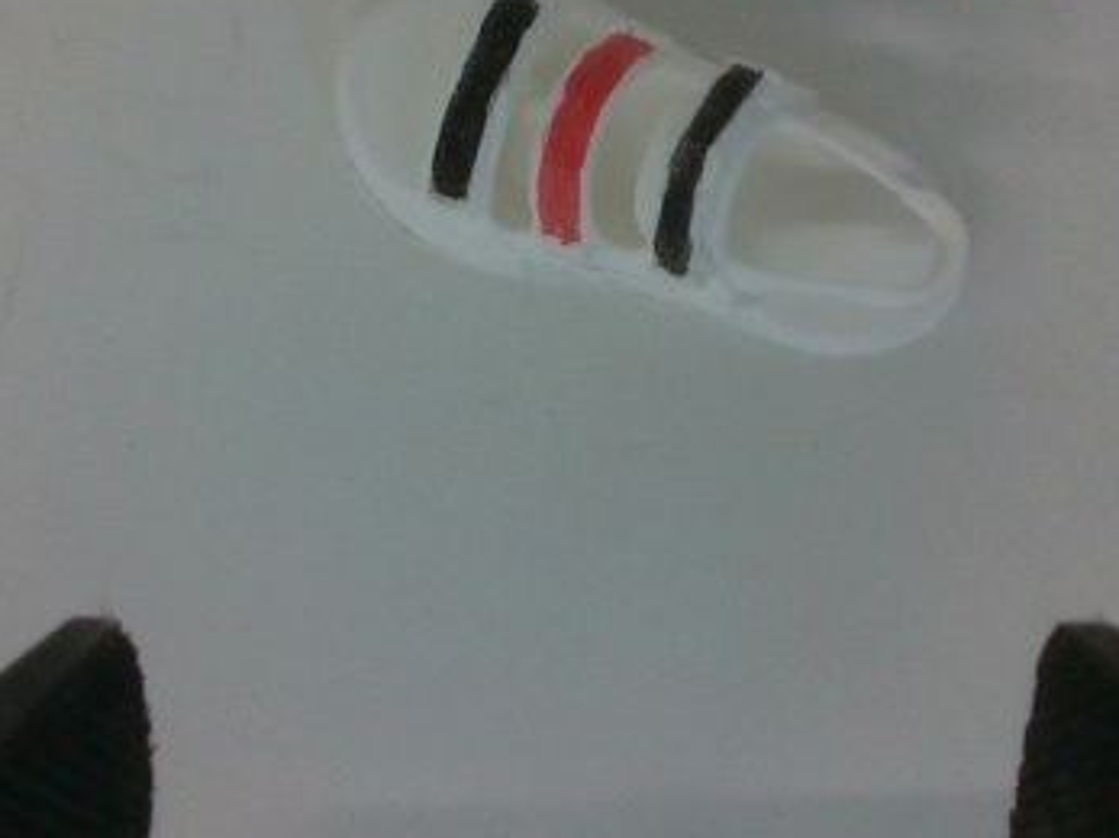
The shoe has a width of 0.044 m.
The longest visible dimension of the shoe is 0.129 m.
